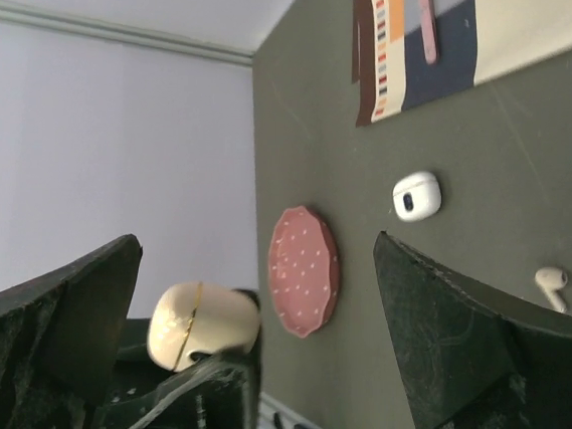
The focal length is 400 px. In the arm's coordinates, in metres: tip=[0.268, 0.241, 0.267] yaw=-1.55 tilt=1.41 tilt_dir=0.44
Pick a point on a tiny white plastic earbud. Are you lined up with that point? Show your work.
Tiny white plastic earbud: pixel (552, 280)
Going straight down, the gripper lands: right of the image
Gap right in the image ≈ -0.048 m
Gap up in the image ≈ -0.010 m
Image right, in the arm's axes = (cos(yaw), sin(yaw)) = (cos(-1.55), sin(-1.55)) = (0.021, -1.000)
Image up, in the arm's axes = (-sin(yaw), cos(yaw)) = (1.000, 0.021)
Move = gap right × image right + gap up × image up = -0.048 × (0.021, -1.000) + (-0.010) × (1.000, 0.021) = (-0.011, 0.048) m
New position = tip + move = (0.268, 0.241) + (-0.011, 0.048) = (0.257, 0.289) m
Length of the move = √((-0.011)² + 0.048²) = 0.049 m
Lined up (within 0.02 m)? 0.049 ≥ 0.02, so no
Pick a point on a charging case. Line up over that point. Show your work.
Charging case: pixel (415, 193)
Going straight down, the gripper lands: right of the image
Gap right in the image ≈ -0.153 m
Gap up in the image ≈ 0.077 m
Image right, in the arm's axes = (cos(yaw), sin(yaw)) = (cos(-1.55), sin(-1.55)) = (0.021, -1.000)
Image up, in the arm's axes = (-sin(yaw), cos(yaw)) = (1.000, 0.021)
Move = gap right × image right + gap up × image up = -0.153 × (0.021, -1.000) + 0.077 × (1.000, 0.021) = (0.074, 0.155) m
New position = tip + move = (0.268, 0.241) + (0.074, 0.155) = (0.342, 0.396) m
Length of the move = √(0.074² + 0.155²) = 0.172 m
Already lined up (within 0.02 m)? 0.172 ≥ 0.02, so no
